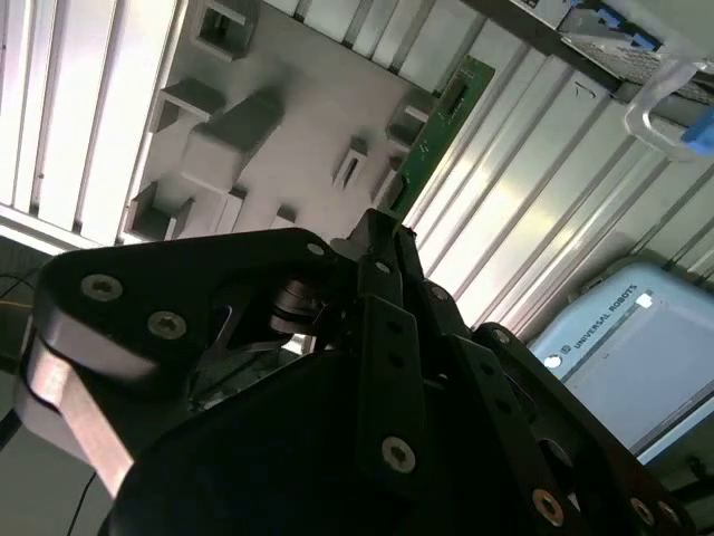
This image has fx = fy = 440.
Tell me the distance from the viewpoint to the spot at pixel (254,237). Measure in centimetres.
Roughly 10.5 cm.
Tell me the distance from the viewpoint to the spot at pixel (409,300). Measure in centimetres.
Roughly 12.8 cm.
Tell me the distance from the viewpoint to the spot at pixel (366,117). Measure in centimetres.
Roughly 35.0 cm.
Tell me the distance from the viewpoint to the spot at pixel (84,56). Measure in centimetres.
Roughly 33.9 cm.
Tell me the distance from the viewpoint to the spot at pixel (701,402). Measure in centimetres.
Roughly 47.9 cm.
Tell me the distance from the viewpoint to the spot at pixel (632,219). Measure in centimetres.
Roughly 39.7 cm.
